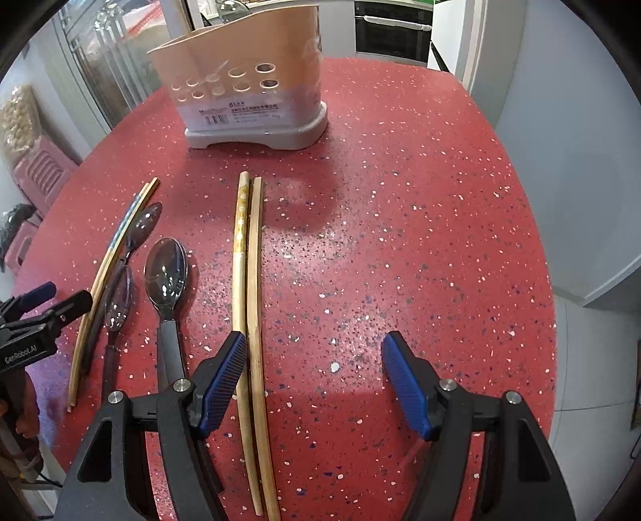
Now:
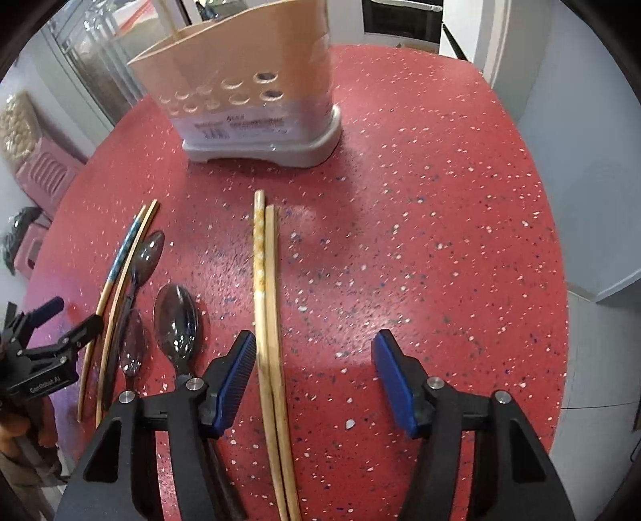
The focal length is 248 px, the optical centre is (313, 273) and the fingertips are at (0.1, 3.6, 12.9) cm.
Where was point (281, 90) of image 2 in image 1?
[277, 80]
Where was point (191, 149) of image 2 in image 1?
[193, 135]
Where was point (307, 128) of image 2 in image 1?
[297, 114]
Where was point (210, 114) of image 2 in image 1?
[215, 100]
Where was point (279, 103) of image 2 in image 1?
[275, 91]
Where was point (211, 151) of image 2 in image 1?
[212, 136]
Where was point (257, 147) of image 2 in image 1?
[252, 131]
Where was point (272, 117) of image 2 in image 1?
[268, 103]
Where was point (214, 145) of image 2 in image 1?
[214, 131]
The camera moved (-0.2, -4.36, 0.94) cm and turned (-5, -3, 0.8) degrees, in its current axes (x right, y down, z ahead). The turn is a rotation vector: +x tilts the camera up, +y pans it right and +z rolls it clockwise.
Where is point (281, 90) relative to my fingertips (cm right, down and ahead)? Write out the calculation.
Same point in image 1: (277, 80)
Lens distortion: too large to triangulate
Depth by eye ≈ 11.6 cm
Right of the camera ≈ -1.9 cm
Down from the camera ≈ -10.8 cm
From the fingertips = (right, down, depth) - fingertips = (-1.9, -10.8, 11.6) - (0.1, 3.6, 12.9) = (-2.0, -14.4, -1.3) cm
Is that point where the fingertips would close? no
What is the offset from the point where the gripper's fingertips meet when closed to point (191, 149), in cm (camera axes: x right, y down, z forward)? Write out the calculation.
Same point in image 1: (193, 135)
Lens distortion: too large to triangulate
Depth by eye ≈ 19.0 cm
Right of the camera ≈ -11.5 cm
Down from the camera ≈ -11.6 cm
From the fingertips = (right, down, depth) - fingertips = (-11.5, -11.6, 19.0) - (0.1, 3.6, 12.9) = (-11.6, -15.2, 6.1) cm
Is that point where the fingertips would close? no
